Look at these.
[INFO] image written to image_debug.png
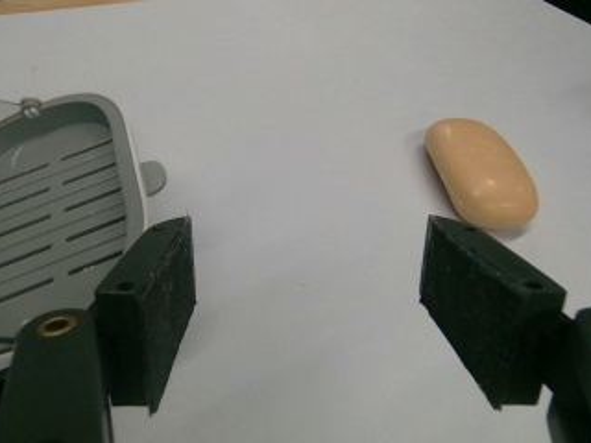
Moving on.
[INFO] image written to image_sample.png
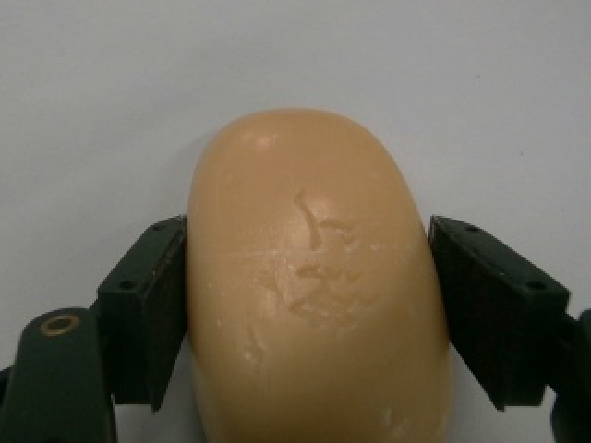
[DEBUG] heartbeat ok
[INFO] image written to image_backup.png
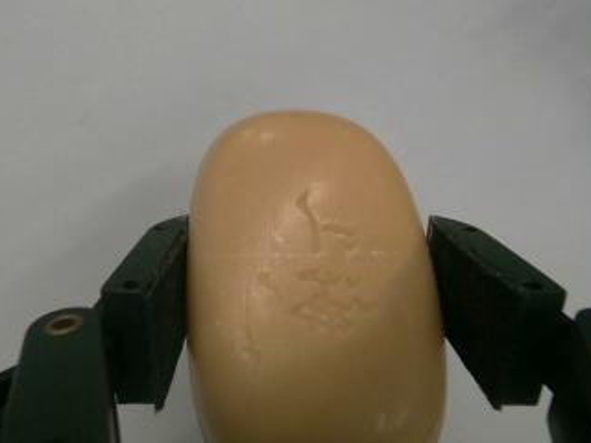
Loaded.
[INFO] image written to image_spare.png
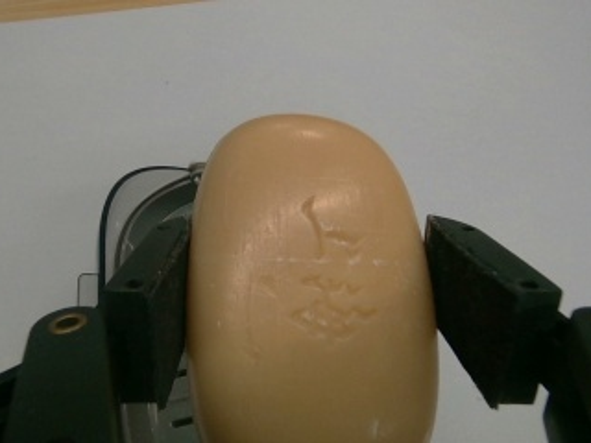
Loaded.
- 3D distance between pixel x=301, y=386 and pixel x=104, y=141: 8 inches.
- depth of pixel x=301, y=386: 3 inches.
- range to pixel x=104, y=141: 9 inches.
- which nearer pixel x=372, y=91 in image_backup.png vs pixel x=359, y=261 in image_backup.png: Pixel x=359, y=261 in image_backup.png.
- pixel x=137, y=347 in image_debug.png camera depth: 3 inches.
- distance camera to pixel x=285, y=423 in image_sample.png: 3 inches.
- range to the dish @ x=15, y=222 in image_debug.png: 6 inches.
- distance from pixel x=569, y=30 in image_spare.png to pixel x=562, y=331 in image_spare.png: 16 inches.
